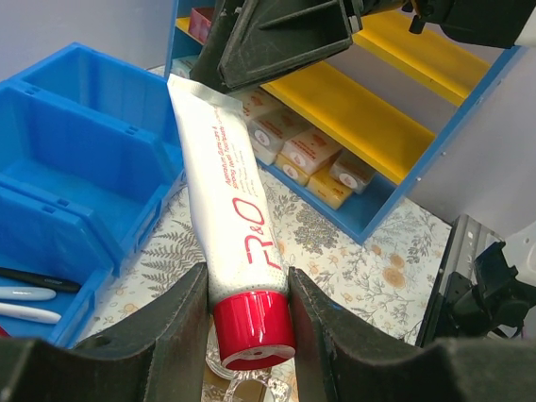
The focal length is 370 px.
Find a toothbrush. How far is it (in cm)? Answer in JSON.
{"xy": [27, 313], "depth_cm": 38.0}
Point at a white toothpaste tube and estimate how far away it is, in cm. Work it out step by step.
Pixel: (228, 205)
Edges: (194, 226), (268, 211)
Apparent span = √((268 − 194)² + (226 − 211)²) = 76 px
Physical span ≈ 3.2 cm
Depth = focal length × physical span / apparent span = 370 × 3.2 / 76 = 15.6 cm
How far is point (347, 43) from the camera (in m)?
0.21
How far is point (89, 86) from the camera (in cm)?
60.3
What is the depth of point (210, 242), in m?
0.14
